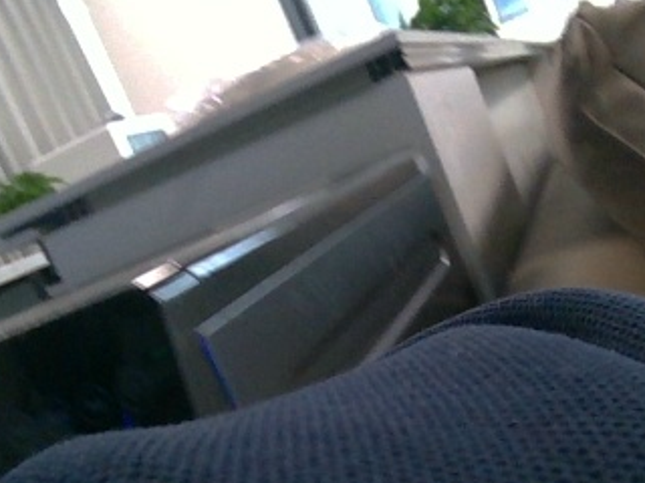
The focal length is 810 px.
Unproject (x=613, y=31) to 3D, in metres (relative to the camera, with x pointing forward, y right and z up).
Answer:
(0.578, 0.210, 0.151)

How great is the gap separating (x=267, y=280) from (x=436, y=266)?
33.5cm

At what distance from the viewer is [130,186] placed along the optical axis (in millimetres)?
988

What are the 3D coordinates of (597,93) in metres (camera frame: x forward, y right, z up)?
(0.582, 0.201, 0.108)

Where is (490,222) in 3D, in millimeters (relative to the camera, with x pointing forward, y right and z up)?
(961, 203, 22)

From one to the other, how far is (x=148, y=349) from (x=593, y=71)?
1.291 feet

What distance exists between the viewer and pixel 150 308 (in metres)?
0.344

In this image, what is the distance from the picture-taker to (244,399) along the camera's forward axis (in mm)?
368

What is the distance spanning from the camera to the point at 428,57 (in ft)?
3.054

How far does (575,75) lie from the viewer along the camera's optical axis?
58.3cm

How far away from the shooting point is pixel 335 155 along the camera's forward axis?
89.3 centimetres

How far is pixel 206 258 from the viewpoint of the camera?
396 mm

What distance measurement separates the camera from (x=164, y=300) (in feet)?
1.138

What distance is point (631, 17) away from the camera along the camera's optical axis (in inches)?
22.92
